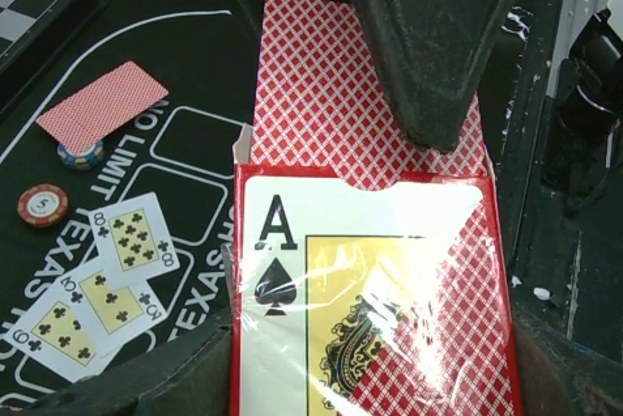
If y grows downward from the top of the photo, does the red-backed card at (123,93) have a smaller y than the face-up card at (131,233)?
yes

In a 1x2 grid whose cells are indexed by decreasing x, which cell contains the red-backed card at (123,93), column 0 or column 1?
column 1

